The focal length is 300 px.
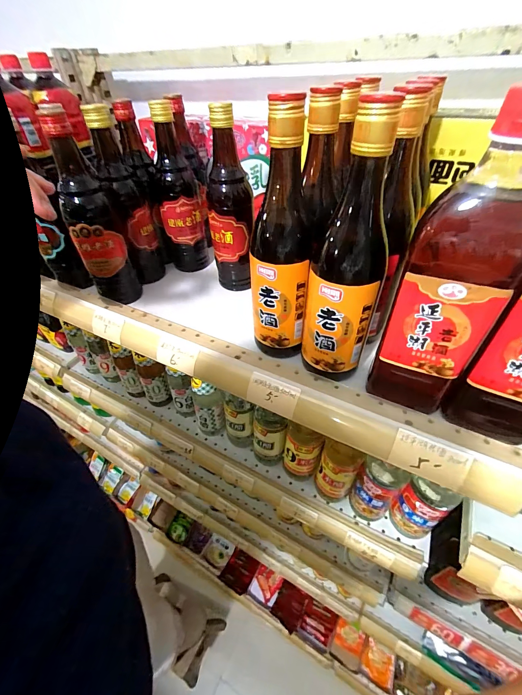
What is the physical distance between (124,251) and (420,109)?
0.376 metres

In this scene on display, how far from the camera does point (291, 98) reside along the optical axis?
217mm

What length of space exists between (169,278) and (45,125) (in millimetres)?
250

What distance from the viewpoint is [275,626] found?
1.195 meters

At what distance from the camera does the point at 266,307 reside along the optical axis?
329mm

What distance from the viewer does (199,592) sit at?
4.522 feet

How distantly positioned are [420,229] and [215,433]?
565 mm

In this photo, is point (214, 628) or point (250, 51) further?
point (214, 628)

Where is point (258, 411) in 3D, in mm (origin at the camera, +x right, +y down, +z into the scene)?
(-5, 115, 541)

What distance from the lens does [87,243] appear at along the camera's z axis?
0.397 metres

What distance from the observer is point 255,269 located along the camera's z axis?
0.999 feet

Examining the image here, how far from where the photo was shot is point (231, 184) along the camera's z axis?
0.393 m

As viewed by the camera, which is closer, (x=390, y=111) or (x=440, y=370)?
(x=390, y=111)

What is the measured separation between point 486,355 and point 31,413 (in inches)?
16.24

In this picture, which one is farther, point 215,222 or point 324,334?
point 215,222

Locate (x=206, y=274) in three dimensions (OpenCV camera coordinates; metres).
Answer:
(-0.099, -0.131, 0.542)

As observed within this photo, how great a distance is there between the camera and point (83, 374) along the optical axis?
0.793 meters

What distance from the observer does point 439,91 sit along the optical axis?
332 mm

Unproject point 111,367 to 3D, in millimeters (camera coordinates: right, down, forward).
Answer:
(-364, 50, 732)

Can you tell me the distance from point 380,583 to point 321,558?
13.7 centimetres

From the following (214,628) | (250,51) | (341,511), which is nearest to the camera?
(250,51)

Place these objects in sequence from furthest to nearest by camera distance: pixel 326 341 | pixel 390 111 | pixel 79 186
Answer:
pixel 79 186, pixel 326 341, pixel 390 111

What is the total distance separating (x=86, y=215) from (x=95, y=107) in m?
0.129
